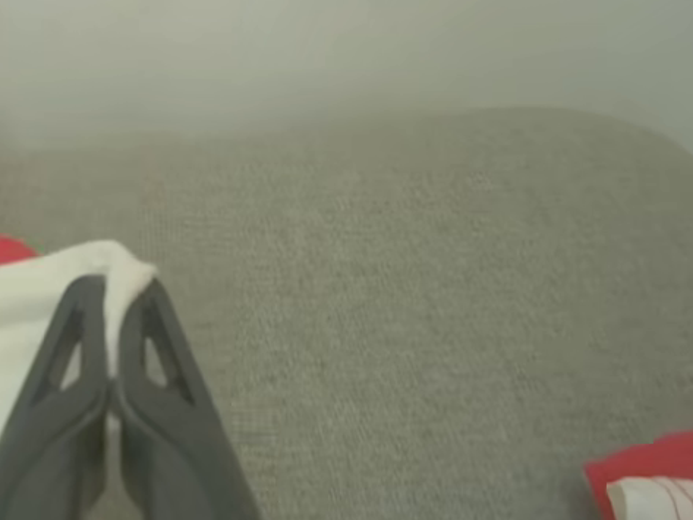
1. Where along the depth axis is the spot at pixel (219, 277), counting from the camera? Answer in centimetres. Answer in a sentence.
In camera coordinates, the spot at pixel (219, 277) has a depth of 28.1 cm.
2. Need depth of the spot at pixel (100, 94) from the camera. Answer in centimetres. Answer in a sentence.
The distance between the lens and the spot at pixel (100, 94) is 45.7 cm.
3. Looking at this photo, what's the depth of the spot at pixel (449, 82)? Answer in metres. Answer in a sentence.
The spot at pixel (449, 82) is at a depth of 0.529 m.
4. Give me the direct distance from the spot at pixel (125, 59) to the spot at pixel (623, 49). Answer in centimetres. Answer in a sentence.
The spot at pixel (125, 59) and the spot at pixel (623, 49) sit about 33.1 cm from each other.
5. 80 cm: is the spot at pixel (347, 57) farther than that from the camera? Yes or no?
no
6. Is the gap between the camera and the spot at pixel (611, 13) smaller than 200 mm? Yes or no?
no
